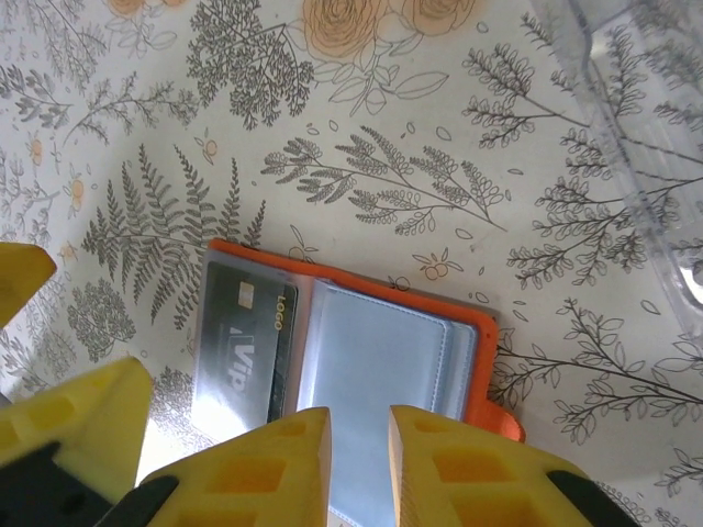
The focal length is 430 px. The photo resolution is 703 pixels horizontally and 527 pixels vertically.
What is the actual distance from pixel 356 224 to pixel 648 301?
10.4cm

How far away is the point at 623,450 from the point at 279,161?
0.169m

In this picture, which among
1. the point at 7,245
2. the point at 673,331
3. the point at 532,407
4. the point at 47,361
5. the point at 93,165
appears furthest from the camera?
the point at 47,361

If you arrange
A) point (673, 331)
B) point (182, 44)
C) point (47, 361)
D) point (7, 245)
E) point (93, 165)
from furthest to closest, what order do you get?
point (47, 361) → point (93, 165) → point (182, 44) → point (7, 245) → point (673, 331)

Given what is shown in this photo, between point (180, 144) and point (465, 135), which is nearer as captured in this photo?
point (465, 135)

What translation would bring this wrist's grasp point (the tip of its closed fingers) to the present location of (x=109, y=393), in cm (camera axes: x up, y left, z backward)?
(-0.2, 7.2, -2.9)

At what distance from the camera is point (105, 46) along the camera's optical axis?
250 millimetres

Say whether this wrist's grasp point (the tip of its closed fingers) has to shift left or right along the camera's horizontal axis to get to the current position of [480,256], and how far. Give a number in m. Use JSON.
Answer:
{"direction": "right", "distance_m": 0.043}

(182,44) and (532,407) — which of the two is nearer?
(532,407)

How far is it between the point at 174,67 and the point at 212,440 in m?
0.199

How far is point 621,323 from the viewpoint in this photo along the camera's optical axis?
132mm

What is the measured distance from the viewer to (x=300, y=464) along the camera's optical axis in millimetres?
67

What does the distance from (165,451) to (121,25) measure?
0.815ft

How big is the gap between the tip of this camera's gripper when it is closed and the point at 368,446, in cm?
8.4

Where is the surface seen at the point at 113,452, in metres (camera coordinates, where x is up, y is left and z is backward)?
(-0.053, 0.068, -0.119)

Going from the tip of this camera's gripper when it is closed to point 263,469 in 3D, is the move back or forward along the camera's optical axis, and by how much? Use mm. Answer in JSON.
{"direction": "back", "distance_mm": 22}

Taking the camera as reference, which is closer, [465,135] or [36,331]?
[465,135]

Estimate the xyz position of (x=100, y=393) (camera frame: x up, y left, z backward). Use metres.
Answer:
(-0.037, 0.073, -0.121)

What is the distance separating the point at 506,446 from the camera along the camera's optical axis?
0.070 m

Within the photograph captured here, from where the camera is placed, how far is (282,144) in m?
0.191

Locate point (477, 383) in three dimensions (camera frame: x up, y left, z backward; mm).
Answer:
(-41, -42, -147)

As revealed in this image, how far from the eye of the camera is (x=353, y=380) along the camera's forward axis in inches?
6.65

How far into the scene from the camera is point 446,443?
0.072 metres

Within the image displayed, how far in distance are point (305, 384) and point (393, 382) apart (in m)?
0.043

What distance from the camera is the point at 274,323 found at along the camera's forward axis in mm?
187

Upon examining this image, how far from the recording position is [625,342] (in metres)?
0.132

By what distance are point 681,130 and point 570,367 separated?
7.8cm
